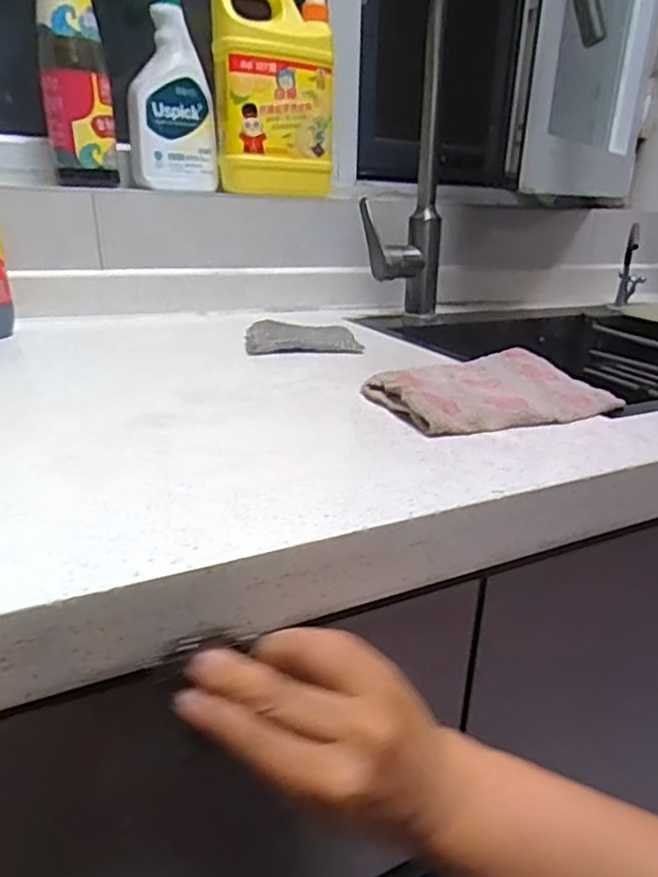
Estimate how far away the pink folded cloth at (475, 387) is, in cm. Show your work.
Opposite edges: (361, 391), (623, 406)
Actual size ≈ 20.9 cm
Apparent size = sqrt((623 - 361)^2 + (406 - 391)^2) = 262 px
Focal length ≈ 650 px
Depth = focal length * actual size / apparent size = 650 * 20.9 / 262 = 51.9 cm
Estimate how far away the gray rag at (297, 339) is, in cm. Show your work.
Opposite edges: (245, 348), (362, 345)
Actual size ≈ 12.1 cm
Apparent size = sqrt((362 - 245)^2 + (348 - 345)^2) = 117 px
Depth = focal length * actual size / apparent size = 650 * 12.1 / 117 = 67.2 cm
